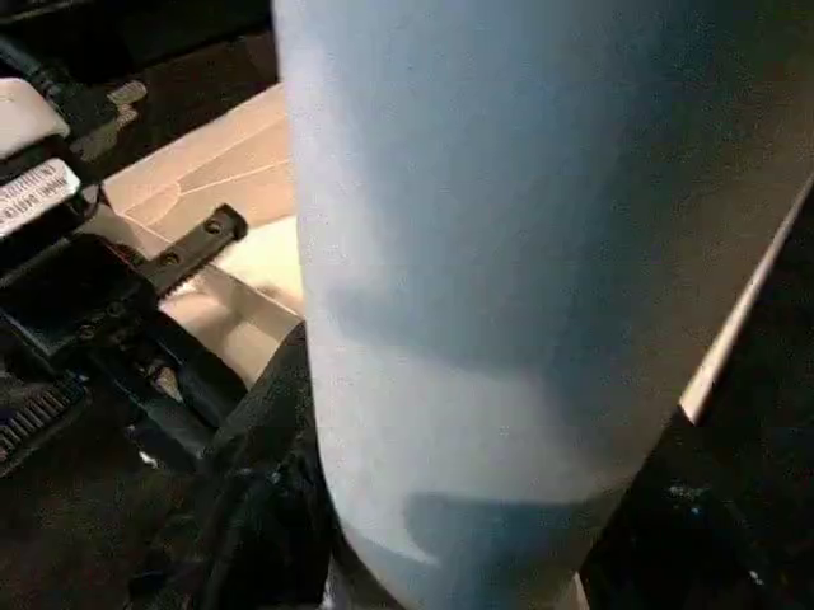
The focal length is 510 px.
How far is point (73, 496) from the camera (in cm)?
19.3
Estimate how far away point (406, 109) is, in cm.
3.9
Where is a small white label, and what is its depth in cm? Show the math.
Position in the image: (46, 184)
Endpoints: (20, 177), (41, 212)
Apparent size = √((41 - 20)² + (212 - 177)²) = 41 px
Real size ≈ 1.1 cm
Distance from the camera = focal length · real size / apparent size = 510 · 1.1 / 41 = 13.7 cm
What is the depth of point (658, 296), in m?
0.04
